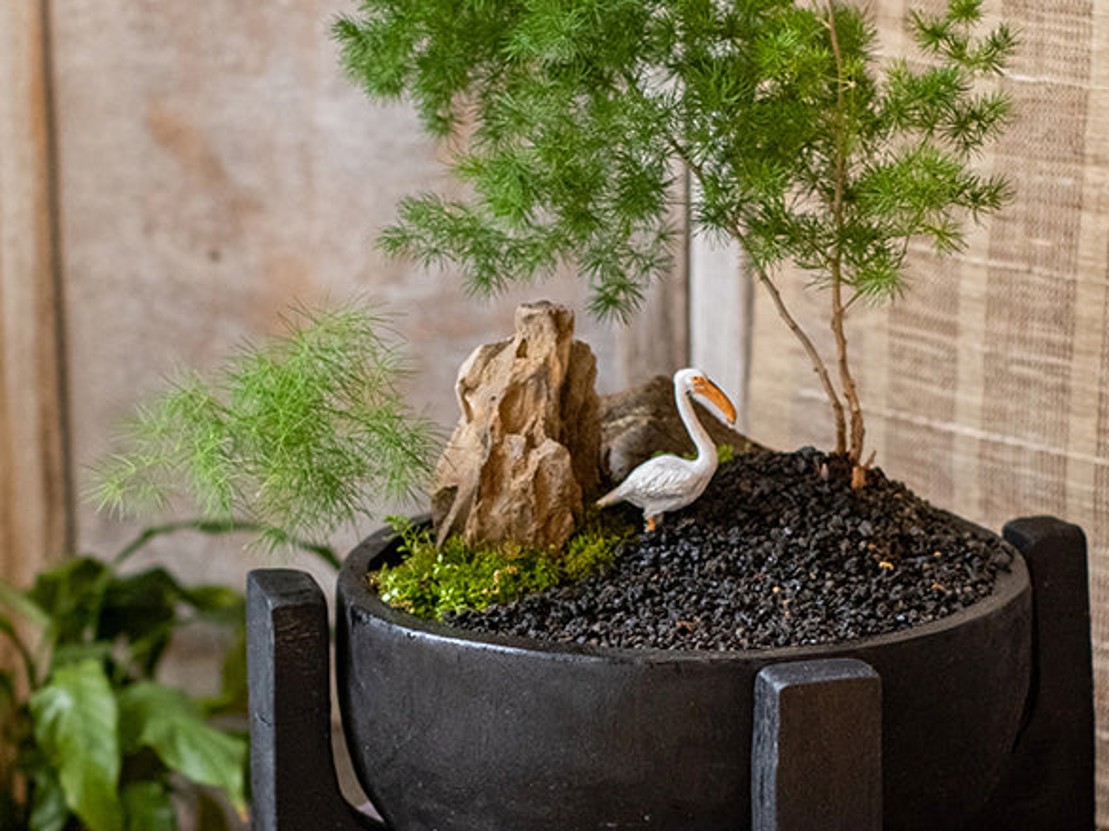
Question: distance camera the decorative rock located at [521, 436]
[metres] Roughly is fine. Reply in plain English.
Answer: The decorative rock located at [521, 436] sits 1.2 m from the camera.

Question: How far is the spot at pixel [205, 93] from the decorative rock located at [521, 436]? [metres] Roughly is fine. Reply in plain English.
Answer: In the real scene, the spot at pixel [205, 93] and the decorative rock located at [521, 436] are separated by 0.6 m, point to point.

Question: Okay, the spot at pixel [424, 16] versus the spot at pixel [205, 93]: which one's closer to the camera? Reply in plain English.
Answer: Of the spot at pixel [205, 93] and the spot at pixel [424, 16], the one nearer the lens is the spot at pixel [424, 16].

Question: Estimate the distance between the camera and the spot at pixel [769, 782]. [metres] Roughly is fine. Reply in plain English.
Answer: From the lens, the spot at pixel [769, 782] is about 1.1 m away.

Question: At what distance from the camera does the white bird figurine appear? [metres] Roughly is fine. Reply in plain English.
Answer: The white bird figurine lies at roughly 1.2 m from the camera.

Question: Where along the depth axis is the spot at pixel [432, 731], counting from the camera? [metres] Roughly is fine. Reply in plain English.
Answer: Measured from the camera, the spot at pixel [432, 731] is 1.2 m away.

Question: How far apart are the spot at pixel [424, 16] and the spot at pixel [432, 731] in real space, point to point? [metres] Roughly is fine. Reply in plain English.
Answer: The spot at pixel [432, 731] lies at a distance from the spot at pixel [424, 16] of about 0.3 m.

